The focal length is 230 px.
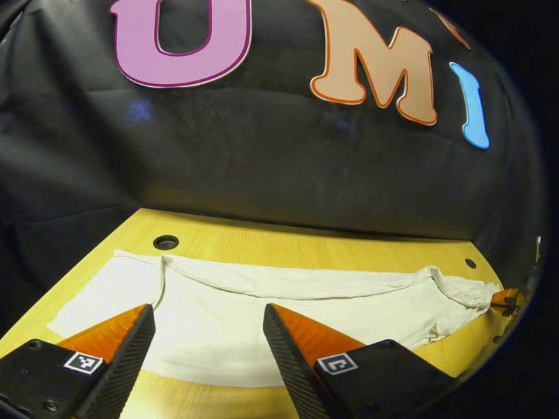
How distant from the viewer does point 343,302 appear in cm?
30.6

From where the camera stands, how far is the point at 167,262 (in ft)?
0.985

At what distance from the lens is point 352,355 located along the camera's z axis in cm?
7.8

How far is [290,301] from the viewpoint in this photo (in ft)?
0.957

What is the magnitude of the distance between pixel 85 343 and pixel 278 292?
0.267 m

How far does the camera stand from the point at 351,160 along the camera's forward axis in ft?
1.179

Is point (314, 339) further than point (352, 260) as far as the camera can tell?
No

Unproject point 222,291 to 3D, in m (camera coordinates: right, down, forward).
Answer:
(-0.073, 0.130, 0.287)

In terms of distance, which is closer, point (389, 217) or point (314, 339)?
point (314, 339)

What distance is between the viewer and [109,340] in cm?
7.0

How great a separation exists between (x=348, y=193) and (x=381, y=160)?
91 millimetres

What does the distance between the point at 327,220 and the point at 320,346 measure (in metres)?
0.355

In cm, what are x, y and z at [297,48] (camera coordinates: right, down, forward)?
(4.6, -24.2, 23.3)

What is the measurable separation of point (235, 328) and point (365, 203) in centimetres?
32.6

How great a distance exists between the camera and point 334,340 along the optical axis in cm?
10.1

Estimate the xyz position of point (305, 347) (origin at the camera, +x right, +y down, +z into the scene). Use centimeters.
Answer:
(1.9, 7.8, 9.6)

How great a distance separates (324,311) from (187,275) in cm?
20.4

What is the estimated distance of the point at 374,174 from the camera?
37.1 centimetres

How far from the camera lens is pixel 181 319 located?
0.738 ft

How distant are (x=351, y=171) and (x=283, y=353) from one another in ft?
1.096
